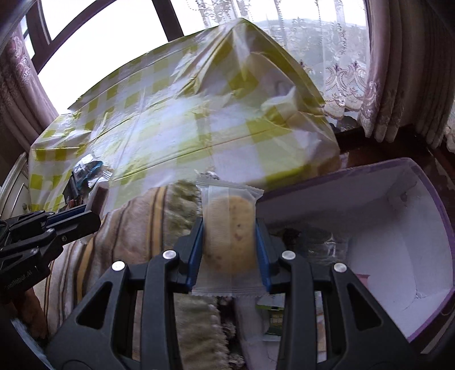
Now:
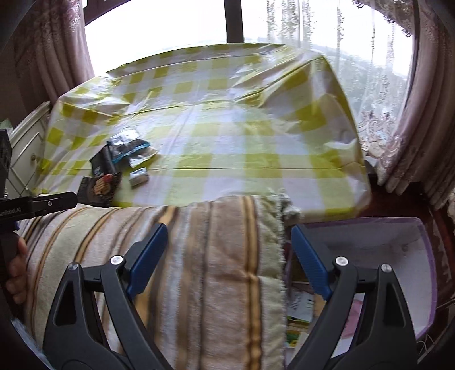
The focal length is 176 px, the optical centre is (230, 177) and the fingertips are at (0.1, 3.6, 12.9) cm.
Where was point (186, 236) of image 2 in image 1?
[105, 236]
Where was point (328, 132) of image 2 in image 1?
[262, 91]
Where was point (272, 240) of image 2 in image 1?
[183, 226]
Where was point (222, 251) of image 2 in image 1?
[125, 245]
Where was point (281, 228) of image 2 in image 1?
[200, 211]
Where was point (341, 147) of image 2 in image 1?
[280, 101]
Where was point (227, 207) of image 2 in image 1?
[137, 201]
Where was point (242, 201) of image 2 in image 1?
[154, 192]
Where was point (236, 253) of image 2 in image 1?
[136, 246]
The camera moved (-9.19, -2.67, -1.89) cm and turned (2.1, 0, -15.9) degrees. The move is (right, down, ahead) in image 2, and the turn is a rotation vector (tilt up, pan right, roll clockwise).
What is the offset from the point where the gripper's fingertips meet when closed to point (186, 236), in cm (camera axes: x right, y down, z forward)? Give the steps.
Same point in image 1: (105, 236)
Lens distortion: too large to triangulate
Depth by eye ~ 14.8 cm
Right of the camera ~ -4.0 cm
Down from the camera ~ 5.3 cm
Offset = (right, down, depth) - fingertips = (-4.0, 5.3, 14.8) - (0.1, 3.6, 12.9) = (-4.1, 1.7, 1.9) cm
Would closing now pinch that exact spot? no
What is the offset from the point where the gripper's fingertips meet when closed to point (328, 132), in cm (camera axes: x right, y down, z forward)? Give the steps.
Same point in image 1: (262, 91)
Lens distortion: too large to triangulate
Depth by eye ~ 28.2 cm
Right of the camera ~ 18.2 cm
Down from the camera ~ -8.4 cm
Offset = (right, down, depth) - fingertips = (18.2, -8.4, 28.2) - (0.1, 3.6, 12.9) = (18.1, -12.0, 15.3) cm
Would closing now pinch that exact spot? no
